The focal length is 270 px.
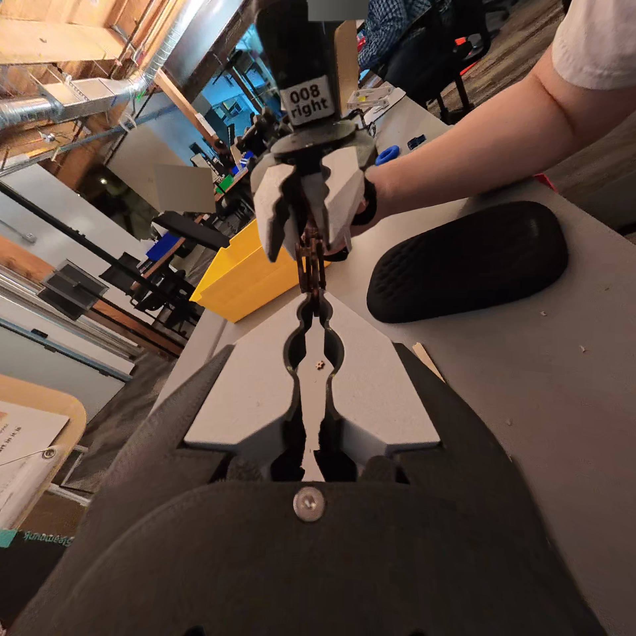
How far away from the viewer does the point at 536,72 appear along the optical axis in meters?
0.27

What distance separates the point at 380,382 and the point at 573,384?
0.17 meters

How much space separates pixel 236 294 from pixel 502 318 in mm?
436

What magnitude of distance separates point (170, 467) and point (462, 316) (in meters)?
0.25

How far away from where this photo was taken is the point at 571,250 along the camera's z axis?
0.22 meters

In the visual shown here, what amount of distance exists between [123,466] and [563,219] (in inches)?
13.63

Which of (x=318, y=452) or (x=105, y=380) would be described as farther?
(x=105, y=380)

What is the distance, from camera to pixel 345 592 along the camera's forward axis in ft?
0.13

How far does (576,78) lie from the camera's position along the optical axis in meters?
0.24

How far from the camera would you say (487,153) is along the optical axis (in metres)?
0.28

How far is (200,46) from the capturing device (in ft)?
15.66

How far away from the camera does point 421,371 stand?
0.277ft

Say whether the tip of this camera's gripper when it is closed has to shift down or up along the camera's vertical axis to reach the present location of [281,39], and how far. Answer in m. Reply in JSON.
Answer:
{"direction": "up", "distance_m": 0.178}

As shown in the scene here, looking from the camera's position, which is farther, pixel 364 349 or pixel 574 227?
pixel 574 227

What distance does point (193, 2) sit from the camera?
4.04 m

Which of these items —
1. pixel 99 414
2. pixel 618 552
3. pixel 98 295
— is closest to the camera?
pixel 618 552

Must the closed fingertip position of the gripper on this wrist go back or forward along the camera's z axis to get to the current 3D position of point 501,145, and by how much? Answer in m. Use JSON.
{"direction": "forward", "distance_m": 0.127}

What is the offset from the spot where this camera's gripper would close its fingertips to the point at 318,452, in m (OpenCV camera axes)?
(0.001, 0.142, 0.099)

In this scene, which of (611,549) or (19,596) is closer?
(611,549)

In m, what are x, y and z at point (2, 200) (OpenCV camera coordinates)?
(-4.467, -1.658, 3.778)

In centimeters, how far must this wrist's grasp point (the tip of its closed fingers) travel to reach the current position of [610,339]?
19.1

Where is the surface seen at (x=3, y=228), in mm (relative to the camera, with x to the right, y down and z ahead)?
(-4344, -1241, 3681)

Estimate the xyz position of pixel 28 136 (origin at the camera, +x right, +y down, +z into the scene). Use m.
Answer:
(-4.189, -2.618, 3.858)

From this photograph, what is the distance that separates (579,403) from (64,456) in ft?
1.70

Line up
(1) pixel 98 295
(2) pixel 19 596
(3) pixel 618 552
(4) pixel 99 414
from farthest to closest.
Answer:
(4) pixel 99 414 → (1) pixel 98 295 → (2) pixel 19 596 → (3) pixel 618 552

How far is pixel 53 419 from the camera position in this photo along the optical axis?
34.3 cm

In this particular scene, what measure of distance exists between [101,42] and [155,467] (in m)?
6.67
